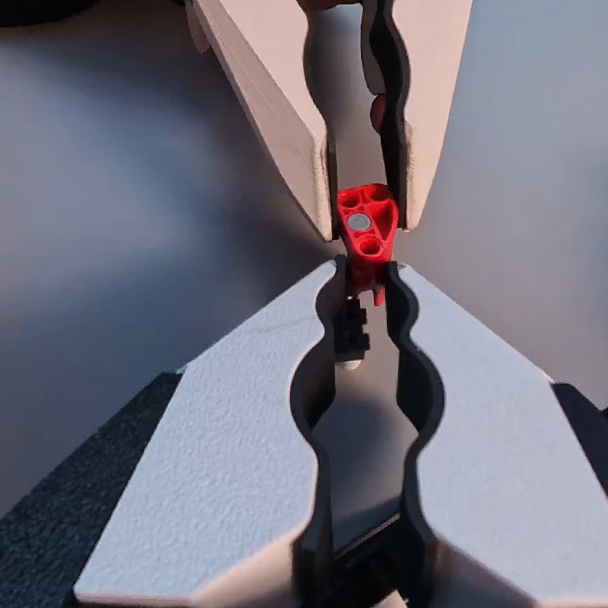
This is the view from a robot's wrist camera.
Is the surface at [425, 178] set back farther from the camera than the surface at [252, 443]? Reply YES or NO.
YES
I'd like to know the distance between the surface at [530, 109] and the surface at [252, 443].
19.1cm
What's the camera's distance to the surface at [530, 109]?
21.8cm
